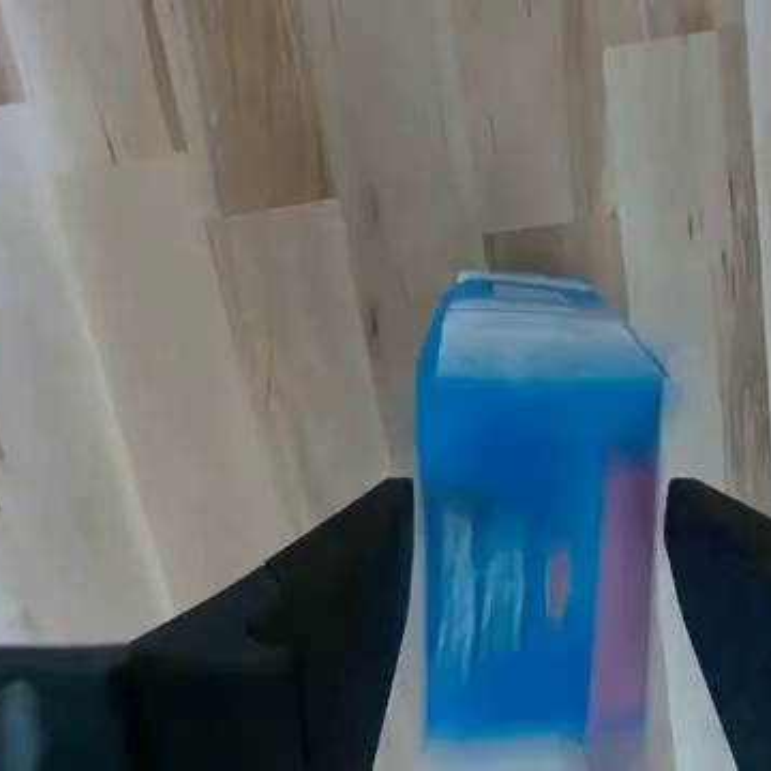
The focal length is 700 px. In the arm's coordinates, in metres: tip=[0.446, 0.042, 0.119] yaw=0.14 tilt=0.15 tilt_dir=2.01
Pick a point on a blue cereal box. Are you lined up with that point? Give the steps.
Blue cereal box: at (534, 493)
Going straight down, the gripper lands at: (549, 504)
Error right in the image ≈ -0.003 m
Error up in the image ≈ 0.002 m
Image right, in the arm's axes = (cos(yaw), sin(yaw)) = (cos(0.14), sin(0.14)) = (0.990, 0.140)
Image up, in the arm's axes = (-sin(yaw), cos(yaw)) = (-0.140, 0.990)
Move = error right × image right + error up × image up = -0.003 × (0.990, 0.140) + 0.002 × (-0.140, 0.990) = (-0.003, 0.002) m
Goal = tip + move = (0.446, 0.042) + (-0.003, 0.002) = (0.443, 0.044) m
Distance to move = √((-0.003)² + 0.002²) = 0.004 m
Lined up (within 0.02 m)? 0.004 < 0.02, so yes
